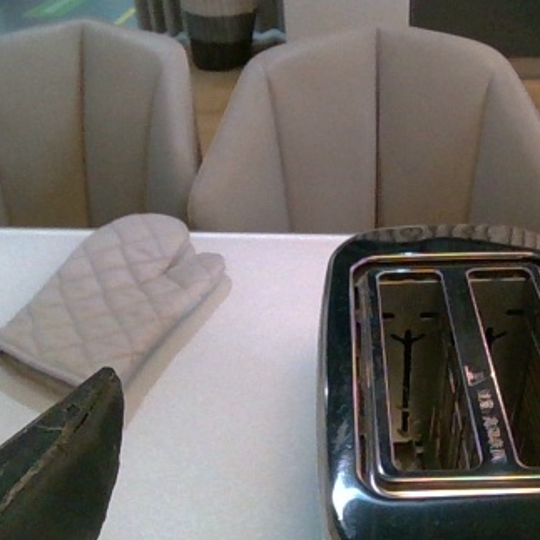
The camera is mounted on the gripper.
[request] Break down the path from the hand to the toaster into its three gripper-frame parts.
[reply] Right by 56 mm, then down by 149 mm, then forward by 105 mm.
